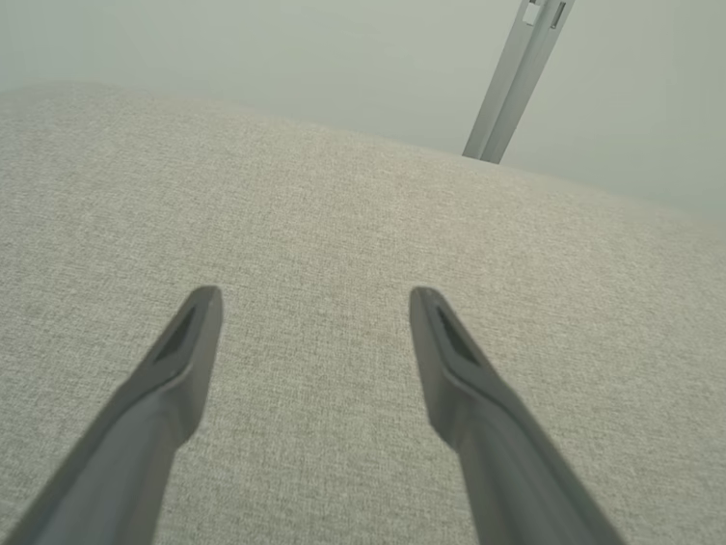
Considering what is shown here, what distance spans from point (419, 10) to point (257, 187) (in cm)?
47.1

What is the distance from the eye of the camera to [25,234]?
218 millimetres

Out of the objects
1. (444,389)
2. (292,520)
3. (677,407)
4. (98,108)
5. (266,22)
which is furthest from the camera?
(266,22)

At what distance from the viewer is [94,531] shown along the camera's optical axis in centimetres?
5.6

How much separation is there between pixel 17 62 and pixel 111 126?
1.610 feet

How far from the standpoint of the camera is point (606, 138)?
73.8 centimetres

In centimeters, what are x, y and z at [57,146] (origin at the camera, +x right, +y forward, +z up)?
(-20.2, 28.7, 8.4)

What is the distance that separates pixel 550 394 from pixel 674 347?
0.100 meters

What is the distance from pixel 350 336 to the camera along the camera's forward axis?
8.76 inches

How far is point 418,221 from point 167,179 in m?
0.165

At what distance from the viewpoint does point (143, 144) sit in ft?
1.032

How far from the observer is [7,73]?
25.09 inches

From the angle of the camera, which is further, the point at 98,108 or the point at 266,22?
the point at 266,22

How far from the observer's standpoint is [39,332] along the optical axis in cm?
17.9

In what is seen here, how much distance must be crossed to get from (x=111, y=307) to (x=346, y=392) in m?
0.111

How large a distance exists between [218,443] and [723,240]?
44.7 cm

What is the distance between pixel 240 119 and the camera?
1.271 ft

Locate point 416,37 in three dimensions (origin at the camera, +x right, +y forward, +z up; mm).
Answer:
(73, 662, 325)

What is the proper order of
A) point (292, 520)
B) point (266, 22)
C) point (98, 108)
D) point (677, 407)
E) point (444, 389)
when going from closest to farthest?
point (444, 389), point (292, 520), point (677, 407), point (98, 108), point (266, 22)

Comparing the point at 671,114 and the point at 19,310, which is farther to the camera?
the point at 671,114

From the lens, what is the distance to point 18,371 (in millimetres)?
164

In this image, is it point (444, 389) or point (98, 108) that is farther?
point (98, 108)

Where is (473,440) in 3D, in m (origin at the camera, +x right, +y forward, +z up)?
(0.019, 0.082, -0.028)
